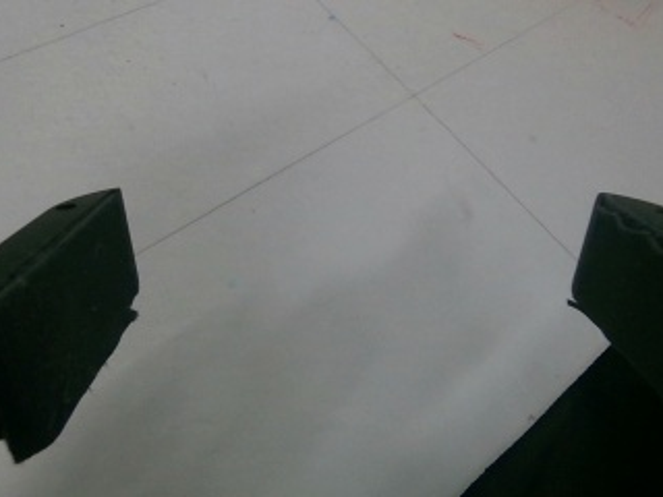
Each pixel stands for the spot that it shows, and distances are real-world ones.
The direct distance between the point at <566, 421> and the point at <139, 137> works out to 16.0 centimeters.
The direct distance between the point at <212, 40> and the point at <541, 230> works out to 14.1 centimeters.
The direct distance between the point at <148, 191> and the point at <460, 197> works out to 10.4 centimeters.
